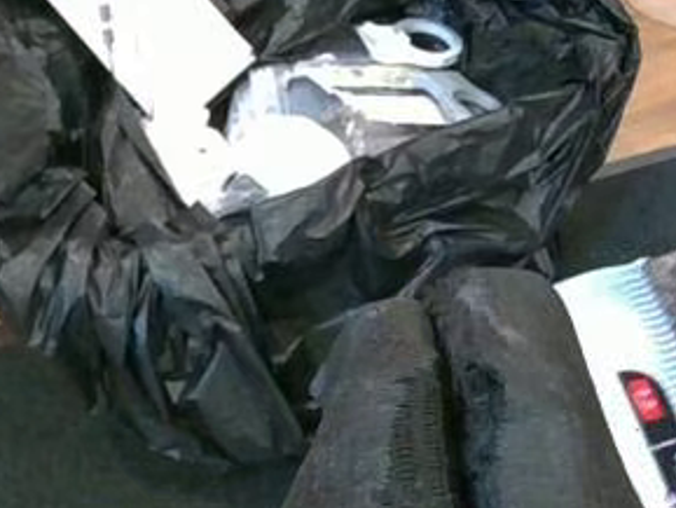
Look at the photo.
The z-distance from the camera to the spot at 667,474 is 68 centimeters.
Relative to the camera, the spot at 352,202 sits at a depth of 64 centimeters.
As far as I can tell, the spot at 590,33 is 68 centimeters from the camera.
